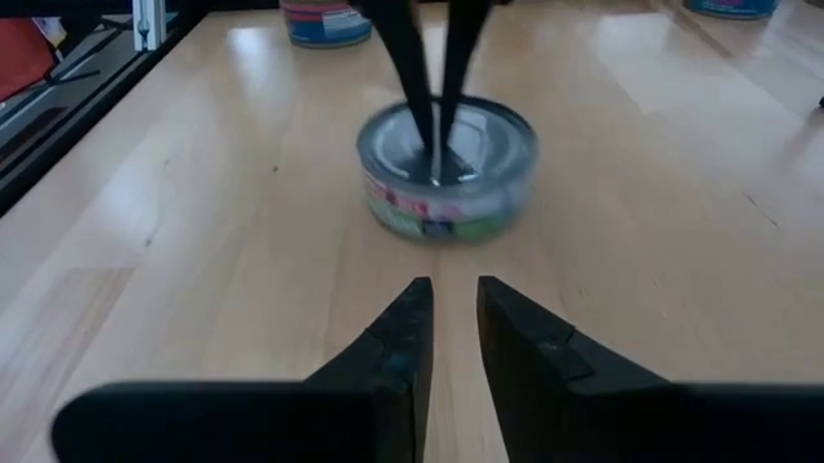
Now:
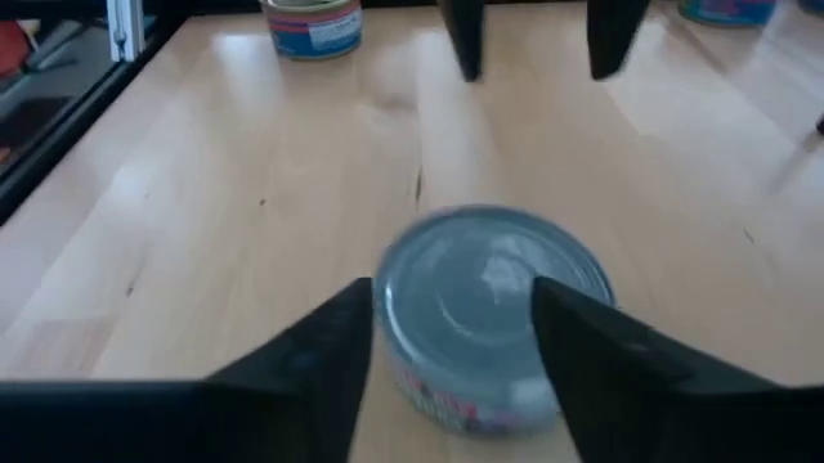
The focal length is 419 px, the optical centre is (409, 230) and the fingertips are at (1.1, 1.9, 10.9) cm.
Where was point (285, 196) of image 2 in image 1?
[295, 163]
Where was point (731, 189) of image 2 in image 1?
[736, 161]
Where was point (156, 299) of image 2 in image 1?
[173, 250]
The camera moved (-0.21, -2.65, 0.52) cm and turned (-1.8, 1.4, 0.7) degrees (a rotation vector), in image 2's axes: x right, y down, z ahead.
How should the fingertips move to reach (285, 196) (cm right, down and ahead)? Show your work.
Same point in image 1: (295, 163)
Lens distortion: small
Corrected for the turn = (295, 163) rotated by (1.8, -1.4, -0.7) degrees = (282, 150)
Shift in y = 150 - 196 = -46 px
Pixels from centre = 150 - 230 = -80 px
Depth = (focal length * move down - pixels from centre * move ahead) / shift = (419 * (-2.65) - (-80) * 0.52) / (-46) = (-1110.35 - (-41.6)) / (-46) = -1068.75 / (-46) = 23.2 cm
Right of the camera = (x - centre x) * depth / focal length = (285 - 409) * 23.2 / 419 = -6.9 cm
Down from the camera = (y - centre y) * depth / focal length = (196 - 230) * 23.2 / 419 = -1.9 cm
From the fingertips = (right, down, depth) - fingertips = (-6.9, -1.9, 23.2) - (1.1, 1.9, 10.9) = (-8.0, -3.8, 12.3) cm
Between the fingers? no
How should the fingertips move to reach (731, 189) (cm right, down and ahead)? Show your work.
Same point in image 1: (736, 161)
Lens distortion: small
Corrected for the turn = (736, 161) rotated by (1.8, -1.4, -0.7) degrees = (721, 145)
Shift in y = 145 - 189 = -44 px
Pixels from centre = 145 - 230 = -85 px
Depth = (focal length * move down - pixels from centre * move ahead) / shift = (419 * (-2.65) - (-85) * 0.52) / (-44) = (-1110.35 - (-44.2)) / (-44) = -1066.15 / (-44) = 24.2 cm
Right of the camera ~ 18.8 cm
Down from the camera ~ -2.4 cm
From the fingertips = (right, down, depth) - fingertips = (18.8, -2.4, 24.2) - (1.1, 1.9, 10.9) = (17.7, -4.3, 13.3) cm
Between the fingers? no
